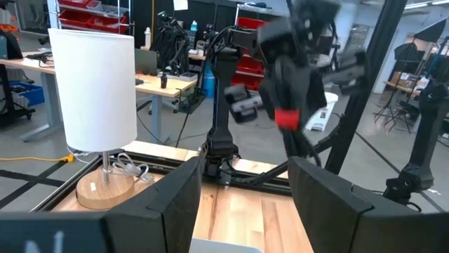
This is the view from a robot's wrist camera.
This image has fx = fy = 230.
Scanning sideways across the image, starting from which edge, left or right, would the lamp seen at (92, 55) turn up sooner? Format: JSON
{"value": "left"}
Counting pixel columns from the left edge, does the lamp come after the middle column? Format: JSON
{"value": "no"}
